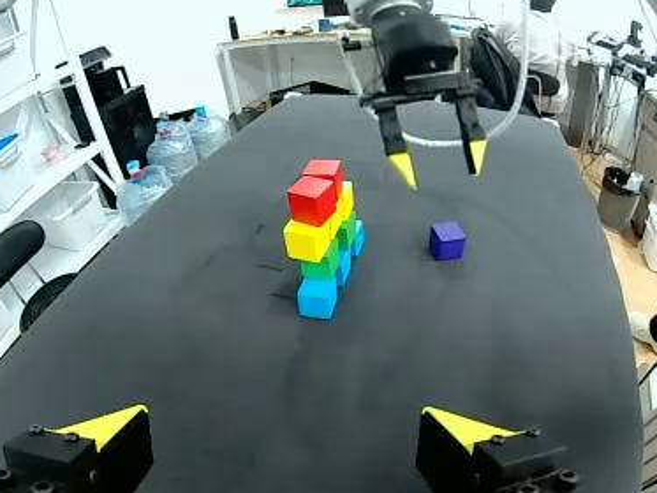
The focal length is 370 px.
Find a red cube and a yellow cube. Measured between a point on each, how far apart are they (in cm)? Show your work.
Red cube: at (310, 198), depth ≈ 30.0 cm
Yellow cube: at (307, 242), depth ≈ 31.4 cm
Gap across the image ≈ 3.5 cm
Depth gap = 31.4 - 30.0 = 1.4 cm
Straight-line distance = sqrt(gap across the image^2 + depth gap^2) = sqrt(3.5^2 + 1.4^2) = 3.8 cm
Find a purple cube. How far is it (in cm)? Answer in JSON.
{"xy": [448, 238], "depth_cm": 36.8}
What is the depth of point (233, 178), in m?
0.60
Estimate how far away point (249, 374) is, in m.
0.32
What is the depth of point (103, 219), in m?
1.70
